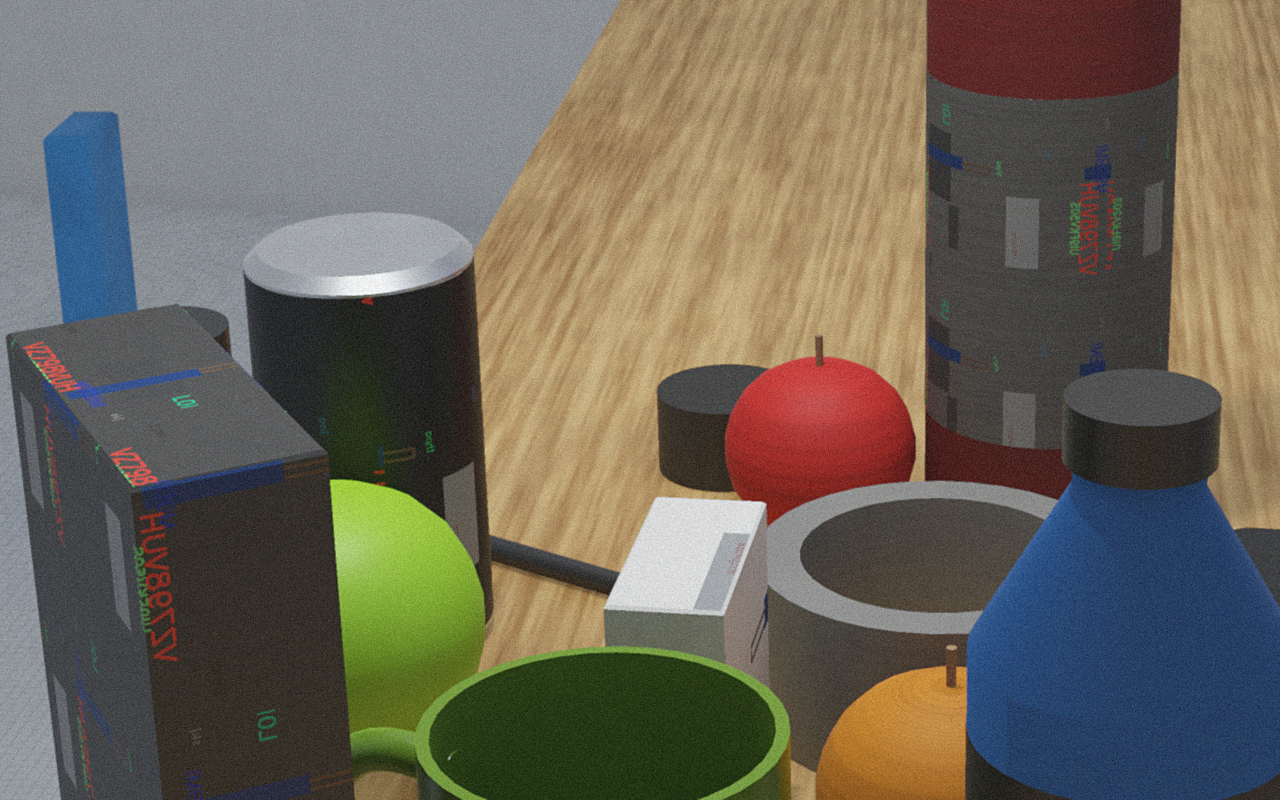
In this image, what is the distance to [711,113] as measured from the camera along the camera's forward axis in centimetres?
139.1

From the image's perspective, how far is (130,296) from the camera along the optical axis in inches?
106.74

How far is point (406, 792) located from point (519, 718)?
0.132m

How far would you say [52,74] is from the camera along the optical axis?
11.818 ft

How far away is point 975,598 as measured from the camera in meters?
0.844

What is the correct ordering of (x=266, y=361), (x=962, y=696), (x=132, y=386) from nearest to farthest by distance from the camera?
1. (x=132, y=386)
2. (x=962, y=696)
3. (x=266, y=361)

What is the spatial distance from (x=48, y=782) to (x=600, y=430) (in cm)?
133.3

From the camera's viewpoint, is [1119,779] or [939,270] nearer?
[1119,779]

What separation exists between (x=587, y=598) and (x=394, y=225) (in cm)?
13.2

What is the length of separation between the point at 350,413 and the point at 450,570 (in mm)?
66

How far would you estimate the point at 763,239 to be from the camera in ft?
3.972

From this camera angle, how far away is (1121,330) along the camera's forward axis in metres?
0.878

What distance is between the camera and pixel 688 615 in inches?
27.23

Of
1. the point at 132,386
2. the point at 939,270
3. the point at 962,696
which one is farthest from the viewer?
the point at 939,270

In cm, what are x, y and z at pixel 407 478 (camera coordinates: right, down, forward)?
(-6.6, 2.2, 82.6)

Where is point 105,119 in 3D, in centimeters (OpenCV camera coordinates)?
(-48.5, -25.5, 263.9)

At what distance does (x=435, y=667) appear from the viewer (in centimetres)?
76.7

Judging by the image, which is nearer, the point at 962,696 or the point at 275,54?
the point at 962,696

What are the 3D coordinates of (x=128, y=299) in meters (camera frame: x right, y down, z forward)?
(-0.476, -0.094, 2.705)

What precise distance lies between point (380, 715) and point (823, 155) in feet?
2.000

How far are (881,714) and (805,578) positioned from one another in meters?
0.098

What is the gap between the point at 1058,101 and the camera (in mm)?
847
